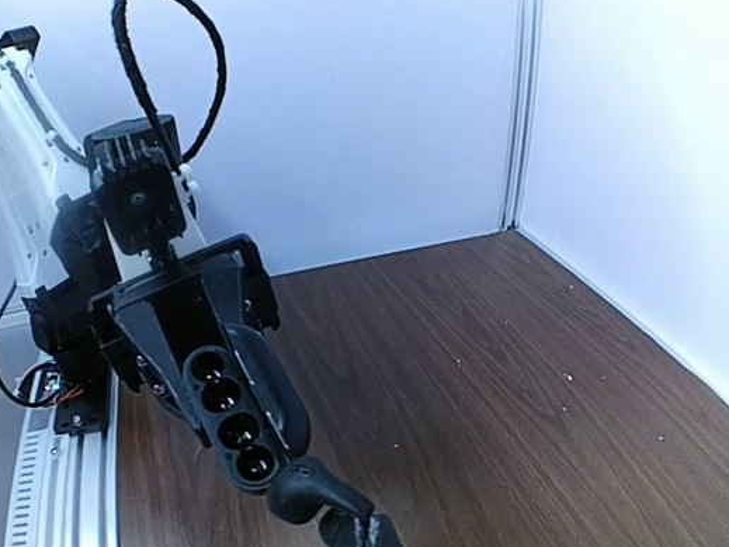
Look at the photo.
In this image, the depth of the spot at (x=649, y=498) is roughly 15.1 inches.
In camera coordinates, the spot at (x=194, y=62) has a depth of 23.4 inches.
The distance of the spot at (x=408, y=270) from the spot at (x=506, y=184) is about 12.4 inches.
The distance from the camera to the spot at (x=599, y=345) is 23.2 inches.
